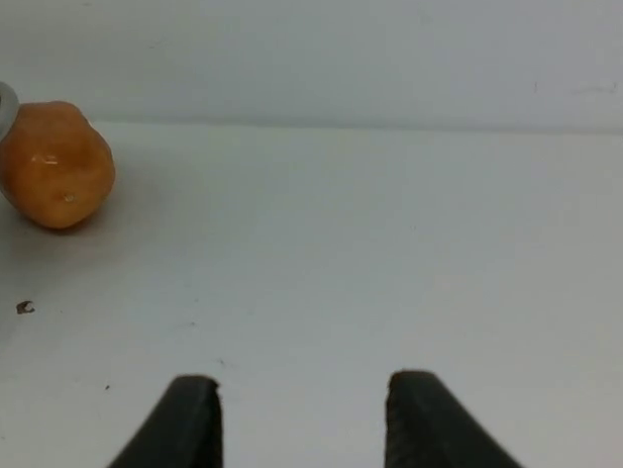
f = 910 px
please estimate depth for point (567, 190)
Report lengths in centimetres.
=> roughly 51.9 centimetres
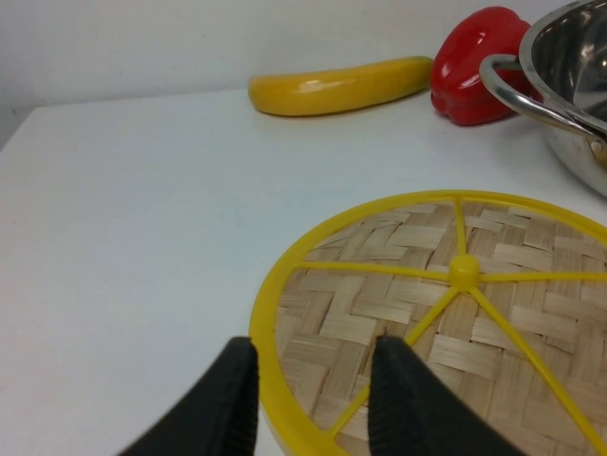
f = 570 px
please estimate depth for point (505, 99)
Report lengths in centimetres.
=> roughly 37.0 centimetres
